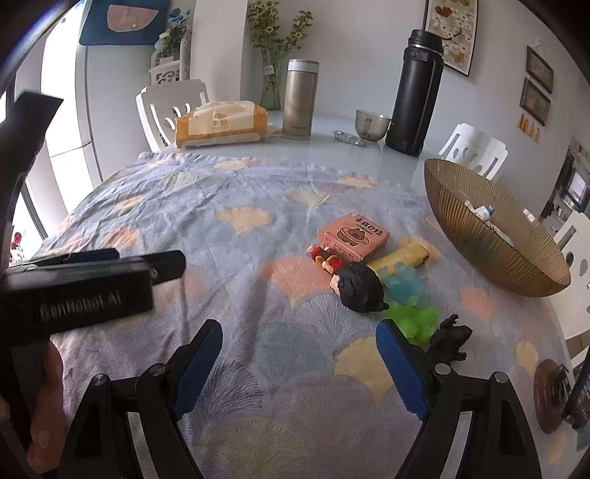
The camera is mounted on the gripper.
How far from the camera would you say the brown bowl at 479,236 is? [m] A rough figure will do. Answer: about 0.15 m
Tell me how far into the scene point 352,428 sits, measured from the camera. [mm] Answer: about 102 mm
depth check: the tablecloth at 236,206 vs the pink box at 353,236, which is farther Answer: the tablecloth
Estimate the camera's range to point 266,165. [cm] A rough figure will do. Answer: about 32 cm
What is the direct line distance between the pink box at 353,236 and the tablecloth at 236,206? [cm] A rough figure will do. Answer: about 13 cm
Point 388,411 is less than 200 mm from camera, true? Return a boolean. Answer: true
